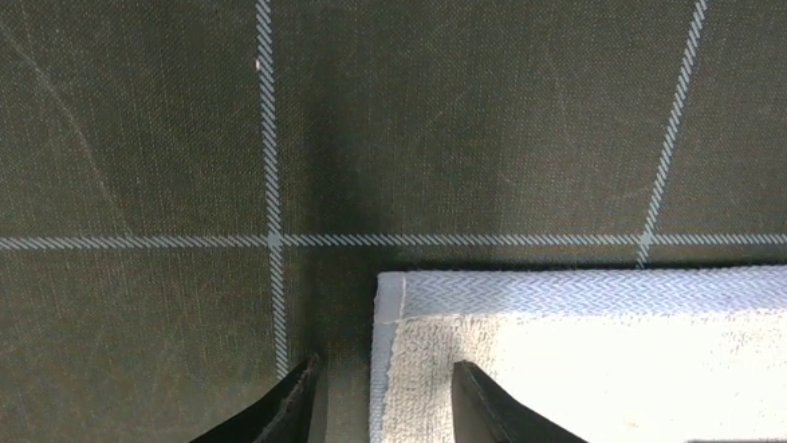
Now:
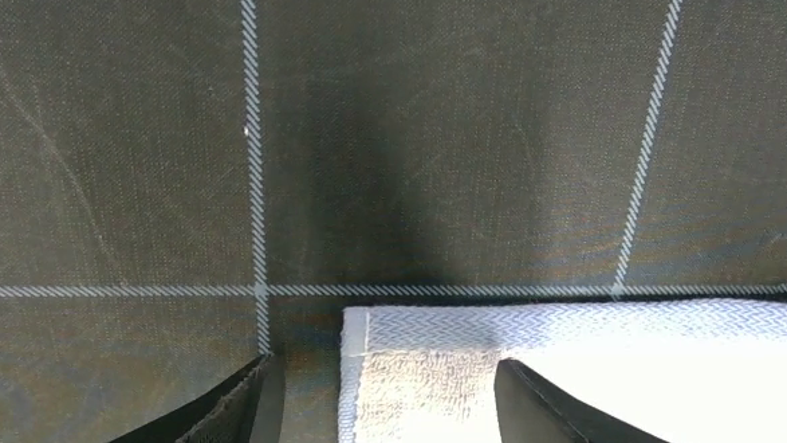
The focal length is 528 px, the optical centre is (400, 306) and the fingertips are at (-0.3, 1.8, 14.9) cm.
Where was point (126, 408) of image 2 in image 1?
[134, 368]
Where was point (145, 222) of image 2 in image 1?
[150, 166]
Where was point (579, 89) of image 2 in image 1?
[615, 18]
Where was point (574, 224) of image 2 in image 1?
[604, 168]
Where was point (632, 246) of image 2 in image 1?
[663, 191]
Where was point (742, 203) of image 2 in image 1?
[779, 145]
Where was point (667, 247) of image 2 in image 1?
[699, 193]
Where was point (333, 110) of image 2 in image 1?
[351, 42]
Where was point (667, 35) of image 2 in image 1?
out of view
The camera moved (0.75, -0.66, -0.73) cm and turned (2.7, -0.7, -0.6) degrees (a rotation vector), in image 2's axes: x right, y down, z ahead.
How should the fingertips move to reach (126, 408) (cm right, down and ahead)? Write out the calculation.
In image 1: (134, 368)
Lens distortion: small
With the camera's turn undone = (134, 368) rotated by (-2.7, 0.7, 0.6) degrees = (140, 390)
Disparity in y = 390 − 408 = -18 px
Pixels from centre = 390 − 306 = 84 px
Depth = (focal length × move down − pixels from centre × move ahead) ÷ disparity = (528 × (-0.66) − 84 × (-0.73)) ÷ (-18) = (-348.48 − (-61.32)) ÷ (-18) = -287.16 ÷ (-18) = 16.0 cm
Right of the camera = (x − centre x) × depth ÷ focal length = (126 − 400) × 16.0 ÷ 528 = -8.3 cm
Down from the camera = (y − centre y) × depth ÷ focal length = (408 − 306) × 16.0 ÷ 528 = 3.1 cm
Offset = (right, down, depth) − fingertips = (-8.3, 3.1, 16.0) − (-0.3, 1.8, 14.9) = (-8.0, 1.3, 1.1) cm
Between the fingers? no
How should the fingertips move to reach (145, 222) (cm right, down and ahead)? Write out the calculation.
In image 1: (150, 166)
Lens distortion: small
With the camera's turn undone = (150, 166) rotated by (-2.7, 0.7, 0.6) degrees = (162, 191)
Disparity in y = 191 − 222 = -31 px
Pixels from centre = 191 − 306 = -115 px
Depth = (focal length × move down − pixels from centre × move ahead) ÷ disparity = (528 × (-0.66) − (-115) × (-0.73)) ÷ (-31) = (-348.48 − 83.95) ÷ (-31) = -432.43 ÷ (-31) = 13.9 cm
Right of the camera = (x − centre x) × depth ÷ focal length = (145 − 400) × 13.9 ÷ 528 = -6.7 cm
Down from the camera = (y − centre y) × depth ÷ focal length = (222 − 306) × 13.9 ÷ 528 = -2.2 cm
Offset = (right, down, depth) − fingertips = (-6.7, -2.2, 13.9) − (-0.3, 1.8, 14.9) = (-6.4, -4.0, -1.0) cm
Between the fingers? no
